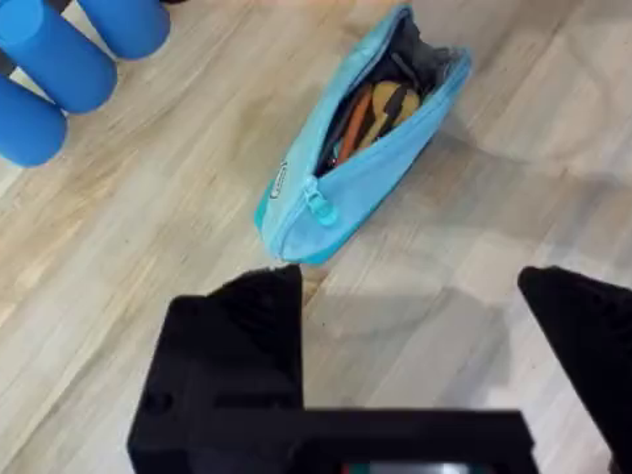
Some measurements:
Euclidean the surface at column 391, row 246–the surface at column 415, row 356	9.8cm
range the surface at column 478, row 77 to the surface at column 411, row 171	11.4cm
nearest pick (the surface at column 478, row 77, the surface at column 287, row 191)	the surface at column 287, row 191
Euclidean distance the surface at column 7, row 113 to the surface at column 287, row 191	26.6cm
camera depth of the surface at column 411, row 171	45.0cm
the surface at column 415, row 356 camera depth	41.6cm
the surface at column 262, row 158 depth value	46.6cm
the surface at column 391, row 246 depth value	43.8cm
